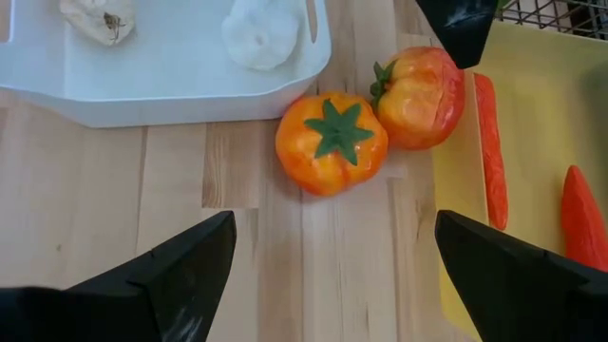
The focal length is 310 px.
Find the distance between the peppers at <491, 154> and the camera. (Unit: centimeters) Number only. 26.7
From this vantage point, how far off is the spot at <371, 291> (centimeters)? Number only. 24.9
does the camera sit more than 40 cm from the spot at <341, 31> No
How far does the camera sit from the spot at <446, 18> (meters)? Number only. 0.150
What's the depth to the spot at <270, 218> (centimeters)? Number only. 24.5
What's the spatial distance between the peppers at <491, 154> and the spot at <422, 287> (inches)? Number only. 5.1
